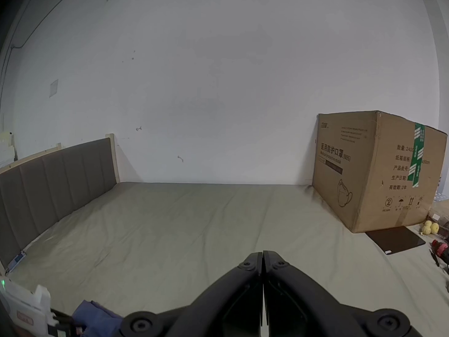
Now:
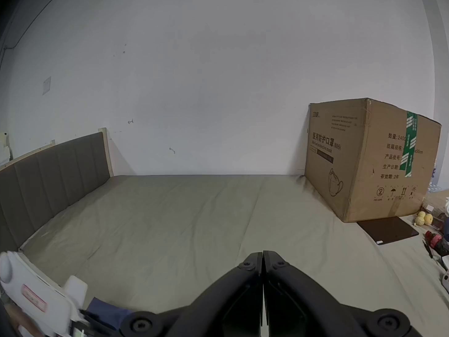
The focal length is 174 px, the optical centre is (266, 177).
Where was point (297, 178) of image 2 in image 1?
[305, 188]
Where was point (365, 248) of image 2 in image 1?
[374, 258]
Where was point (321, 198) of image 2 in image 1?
[330, 208]
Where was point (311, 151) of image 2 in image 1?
[319, 161]
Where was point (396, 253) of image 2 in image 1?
[404, 262]
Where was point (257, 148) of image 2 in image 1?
[265, 158]
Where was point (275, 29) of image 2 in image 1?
[283, 39]
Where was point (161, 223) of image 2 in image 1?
[171, 232]
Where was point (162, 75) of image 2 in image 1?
[171, 83]
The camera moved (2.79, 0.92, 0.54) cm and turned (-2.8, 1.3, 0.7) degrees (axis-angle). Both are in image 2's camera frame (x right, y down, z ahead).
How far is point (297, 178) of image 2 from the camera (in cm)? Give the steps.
Match in image 1: (305, 188)
Lens distortion: small
With the camera's turn undone = (305, 188) rotated by (2.8, -1.3, -0.7) degrees = (301, 179)
Shift in x = 301 − 297 = 4 px, too small to triangulate
Depth ≈ 113.7 cm
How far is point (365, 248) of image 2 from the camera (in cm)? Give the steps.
Match in image 1: (374, 258)
Lens distortion: too large to triangulate
Depth ≈ 51.2 cm
